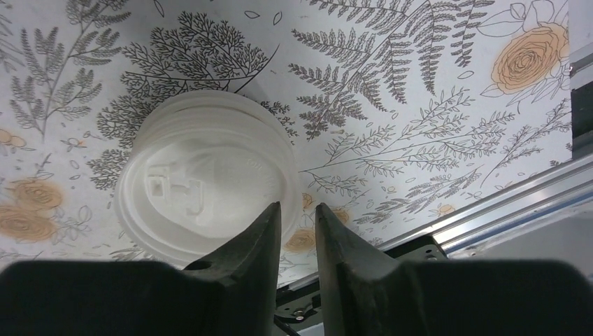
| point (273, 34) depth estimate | 15.1 centimeters |
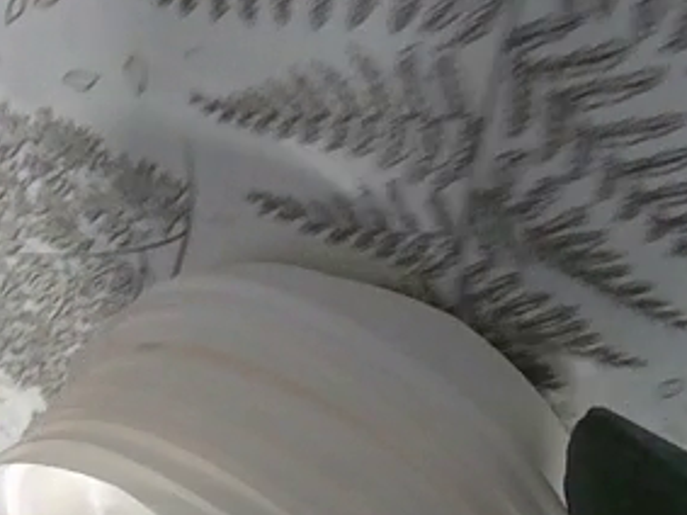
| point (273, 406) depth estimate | 14.1 centimeters |
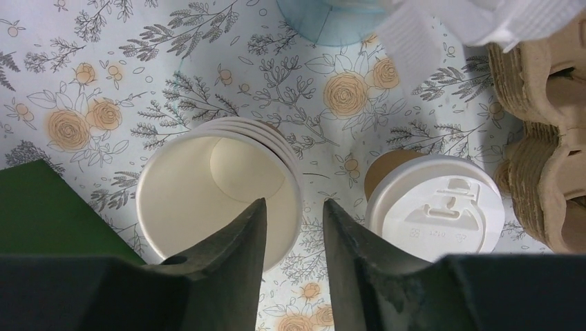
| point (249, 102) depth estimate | 27.0 centimeters |
